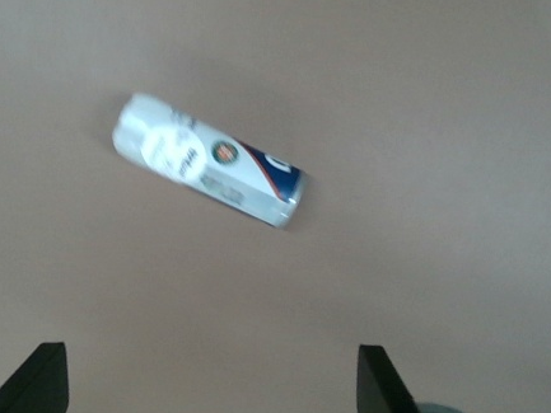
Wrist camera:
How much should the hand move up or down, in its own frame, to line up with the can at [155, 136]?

up: 84 mm

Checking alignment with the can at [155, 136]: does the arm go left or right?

left

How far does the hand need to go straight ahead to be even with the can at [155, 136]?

377 mm

